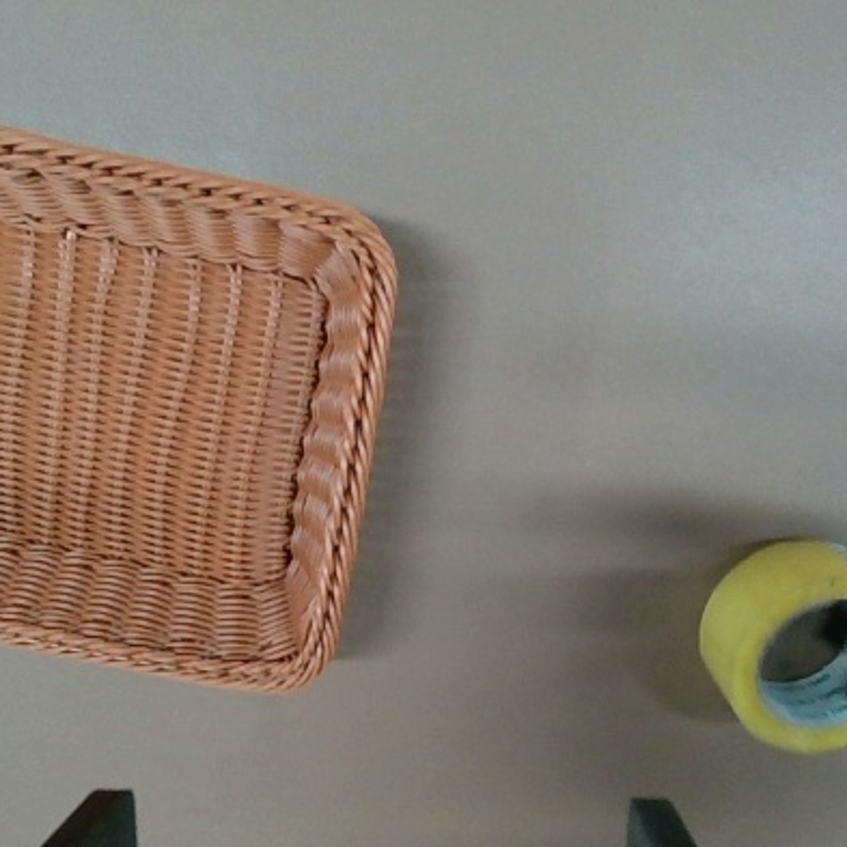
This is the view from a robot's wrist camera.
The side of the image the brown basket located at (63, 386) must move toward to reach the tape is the right.
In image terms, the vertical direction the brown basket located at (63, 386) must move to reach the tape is down.
